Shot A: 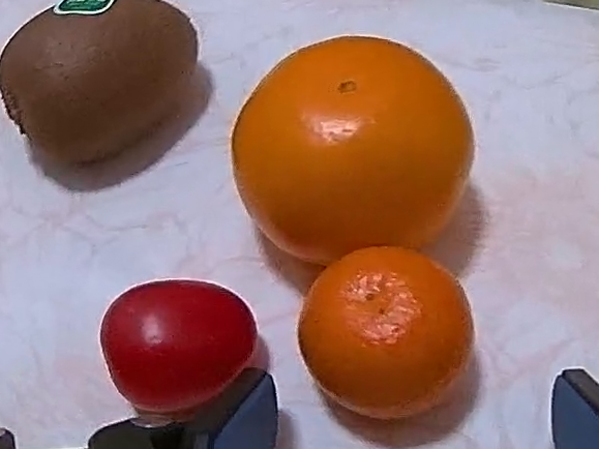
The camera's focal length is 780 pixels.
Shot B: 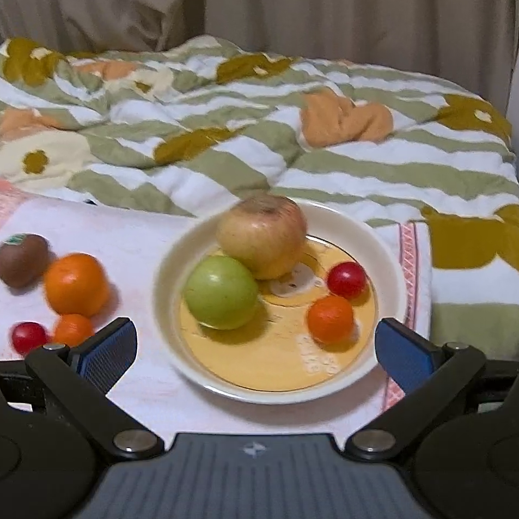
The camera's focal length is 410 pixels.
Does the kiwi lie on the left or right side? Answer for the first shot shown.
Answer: left
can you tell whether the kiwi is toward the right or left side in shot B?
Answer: left
